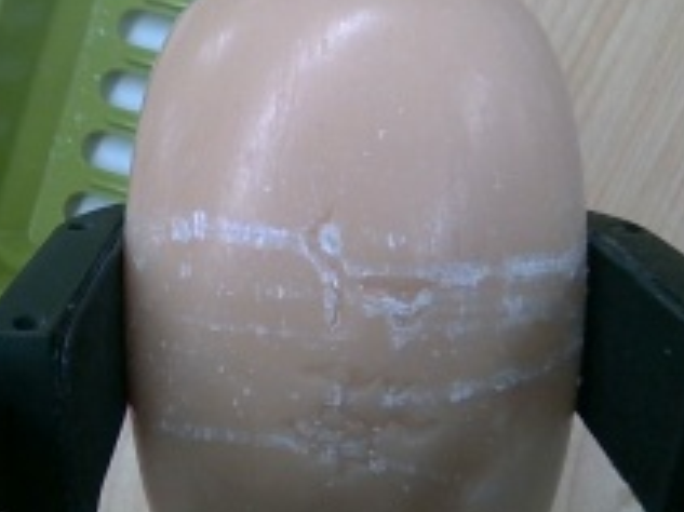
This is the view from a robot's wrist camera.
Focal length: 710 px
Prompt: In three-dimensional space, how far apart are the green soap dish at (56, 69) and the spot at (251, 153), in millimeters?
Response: 140 mm

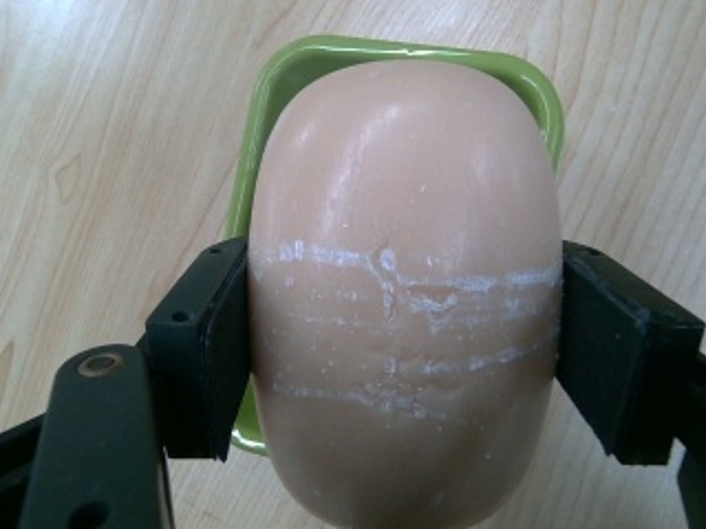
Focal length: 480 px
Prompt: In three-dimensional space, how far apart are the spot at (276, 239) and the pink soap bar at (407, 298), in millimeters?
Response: 22 mm

